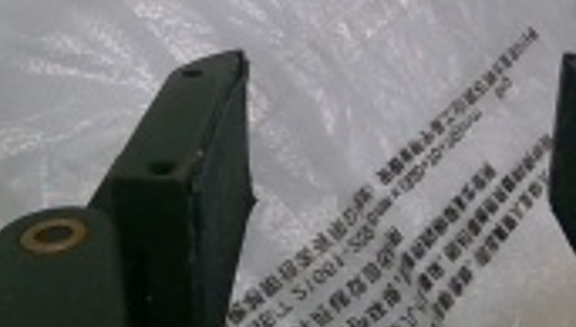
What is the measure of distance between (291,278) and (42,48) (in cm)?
6.0

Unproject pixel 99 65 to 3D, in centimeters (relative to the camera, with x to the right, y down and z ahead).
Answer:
(-3.3, -1.8, 13.2)

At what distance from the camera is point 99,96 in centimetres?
13.0

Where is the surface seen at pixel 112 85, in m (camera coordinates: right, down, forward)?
(-0.031, -0.014, 0.132)

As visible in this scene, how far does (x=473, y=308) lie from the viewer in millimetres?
145

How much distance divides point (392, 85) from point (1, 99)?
3.02 inches

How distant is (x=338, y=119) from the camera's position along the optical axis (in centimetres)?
14.7

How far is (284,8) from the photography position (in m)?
0.151

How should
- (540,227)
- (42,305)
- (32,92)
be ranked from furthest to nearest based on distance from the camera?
(540,227) → (32,92) → (42,305)

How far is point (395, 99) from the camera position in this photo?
0.154 metres

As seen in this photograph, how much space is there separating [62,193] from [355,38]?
6.8cm

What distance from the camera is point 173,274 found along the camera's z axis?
0.077 m

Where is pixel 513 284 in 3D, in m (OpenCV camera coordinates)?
(0.046, 0.025, 0.150)

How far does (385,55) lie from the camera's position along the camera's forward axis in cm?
15.6

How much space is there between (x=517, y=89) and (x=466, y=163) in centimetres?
2.6

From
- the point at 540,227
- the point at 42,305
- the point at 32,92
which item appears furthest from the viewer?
the point at 540,227

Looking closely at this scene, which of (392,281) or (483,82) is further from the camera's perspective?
(483,82)

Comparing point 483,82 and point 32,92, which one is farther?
point 483,82

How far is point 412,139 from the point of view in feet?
0.499

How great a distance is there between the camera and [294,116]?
14.4cm

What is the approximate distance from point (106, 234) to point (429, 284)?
0.085m
